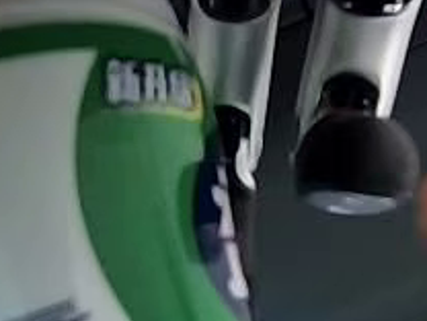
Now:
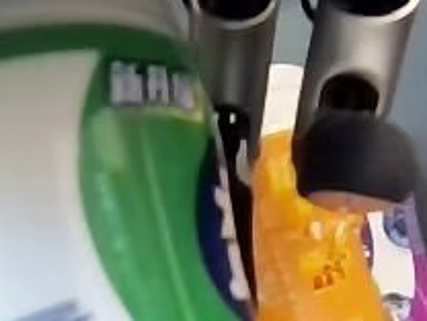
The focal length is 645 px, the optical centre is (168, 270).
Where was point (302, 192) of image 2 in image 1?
on the gripper
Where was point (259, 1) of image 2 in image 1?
on the gripper
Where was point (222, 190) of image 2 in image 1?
on the gripper
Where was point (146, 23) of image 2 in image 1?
on the gripper
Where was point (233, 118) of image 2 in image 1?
on the gripper
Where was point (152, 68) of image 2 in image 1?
on the gripper
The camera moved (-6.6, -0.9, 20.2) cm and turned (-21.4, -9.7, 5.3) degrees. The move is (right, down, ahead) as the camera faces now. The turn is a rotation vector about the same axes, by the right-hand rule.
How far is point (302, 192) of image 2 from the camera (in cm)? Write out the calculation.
In image 1: it moves with the camera, so can't triangulate
Estimated depth ~ 11.4 cm
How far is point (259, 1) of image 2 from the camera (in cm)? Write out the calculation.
In image 1: it moves with the camera, so can't triangulate
Estimated depth ~ 11.6 cm
